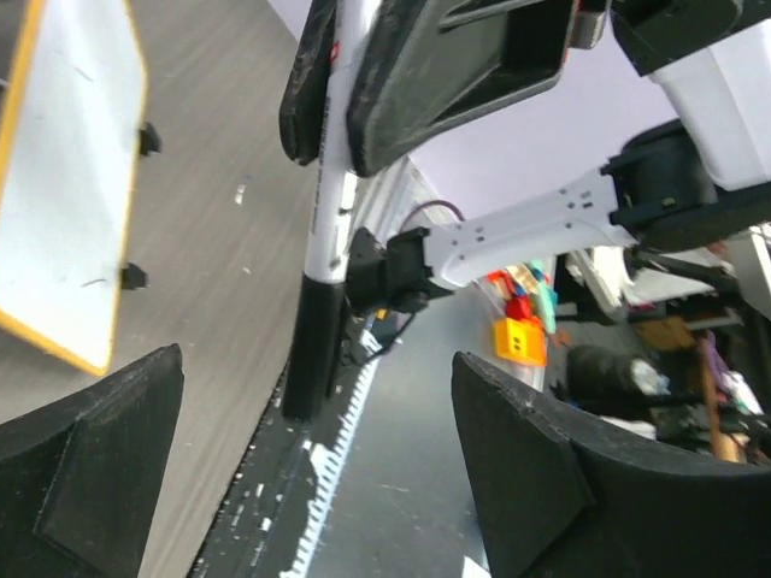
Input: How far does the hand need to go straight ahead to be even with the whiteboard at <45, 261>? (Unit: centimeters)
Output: 11.9 cm
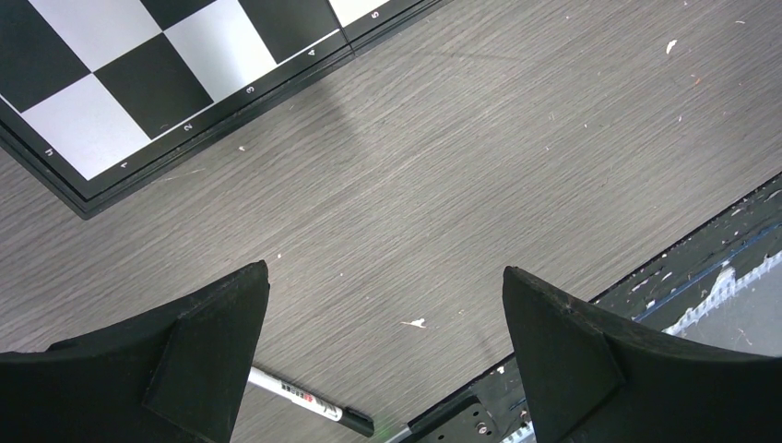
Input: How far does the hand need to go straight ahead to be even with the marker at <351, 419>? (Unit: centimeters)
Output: 0.6 cm
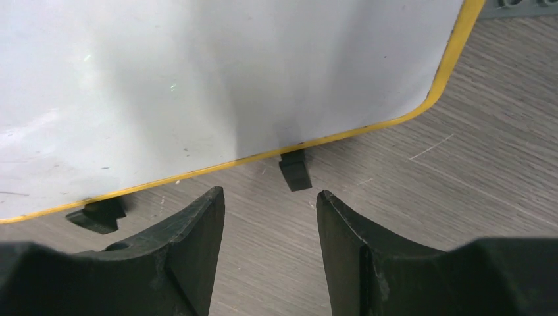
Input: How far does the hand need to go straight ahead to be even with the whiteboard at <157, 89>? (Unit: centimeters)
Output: 0.9 cm
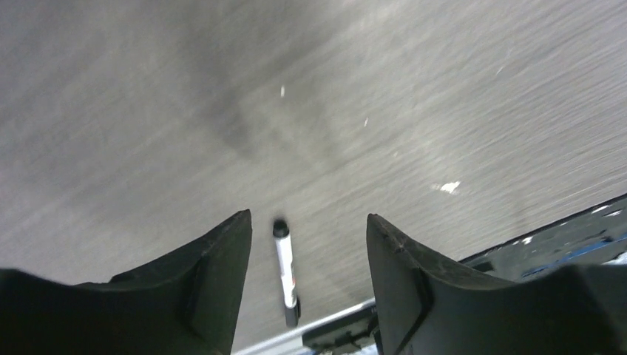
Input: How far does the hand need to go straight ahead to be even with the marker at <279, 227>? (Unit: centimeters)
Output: 2.7 cm
